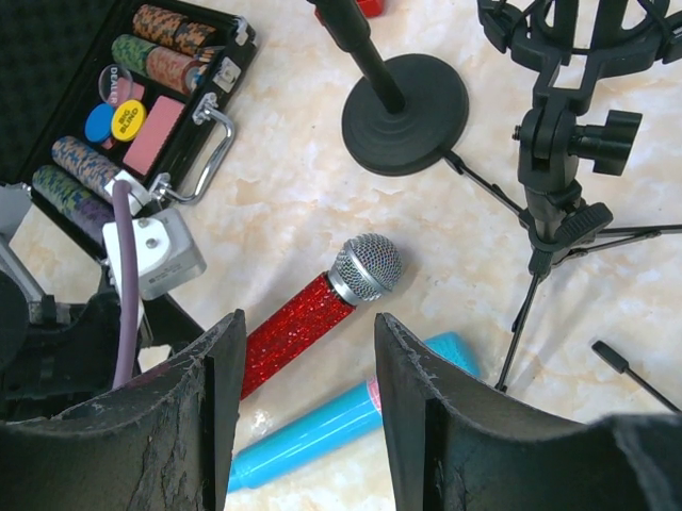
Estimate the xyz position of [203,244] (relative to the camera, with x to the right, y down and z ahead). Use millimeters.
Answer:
(-142, -11, 466)

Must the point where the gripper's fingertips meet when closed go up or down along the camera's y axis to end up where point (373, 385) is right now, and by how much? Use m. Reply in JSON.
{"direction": "down", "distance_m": 0.069}

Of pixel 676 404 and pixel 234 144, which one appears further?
pixel 234 144

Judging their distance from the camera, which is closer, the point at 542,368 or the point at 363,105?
the point at 542,368

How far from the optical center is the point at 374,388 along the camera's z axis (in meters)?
0.317

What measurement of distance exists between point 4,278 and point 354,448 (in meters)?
0.261

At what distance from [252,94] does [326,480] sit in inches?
15.05

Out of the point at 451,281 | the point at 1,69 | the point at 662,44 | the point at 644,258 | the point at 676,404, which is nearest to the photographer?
the point at 662,44

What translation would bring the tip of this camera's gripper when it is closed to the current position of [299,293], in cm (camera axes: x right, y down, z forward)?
(-2.3, 0.9, 22.4)

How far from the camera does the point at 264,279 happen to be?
42.5 centimetres

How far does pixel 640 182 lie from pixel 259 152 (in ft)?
1.070

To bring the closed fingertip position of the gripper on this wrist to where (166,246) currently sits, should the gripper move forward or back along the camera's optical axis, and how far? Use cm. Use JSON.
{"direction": "forward", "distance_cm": 10.3}

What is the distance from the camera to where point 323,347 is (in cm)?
38.3

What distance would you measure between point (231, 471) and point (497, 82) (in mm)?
378

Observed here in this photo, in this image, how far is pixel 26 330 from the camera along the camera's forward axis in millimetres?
199

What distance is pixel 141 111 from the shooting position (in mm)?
523

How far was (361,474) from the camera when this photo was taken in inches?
13.55

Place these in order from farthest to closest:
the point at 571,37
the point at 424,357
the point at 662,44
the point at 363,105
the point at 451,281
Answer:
1. the point at 363,105
2. the point at 451,281
3. the point at 571,37
4. the point at 662,44
5. the point at 424,357

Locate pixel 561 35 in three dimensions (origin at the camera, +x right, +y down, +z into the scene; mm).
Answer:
(86, -86, 183)

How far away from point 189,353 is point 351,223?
306 mm

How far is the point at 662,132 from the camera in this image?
1.047ft

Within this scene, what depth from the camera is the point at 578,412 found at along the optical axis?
29.8cm

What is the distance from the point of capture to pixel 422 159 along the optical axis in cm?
37.7

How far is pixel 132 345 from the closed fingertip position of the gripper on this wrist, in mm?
151

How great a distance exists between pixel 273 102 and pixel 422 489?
17.63 inches

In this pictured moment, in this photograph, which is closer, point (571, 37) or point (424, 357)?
point (424, 357)

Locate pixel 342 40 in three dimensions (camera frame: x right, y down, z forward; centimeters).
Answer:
(0.1, -14.0, 30.1)
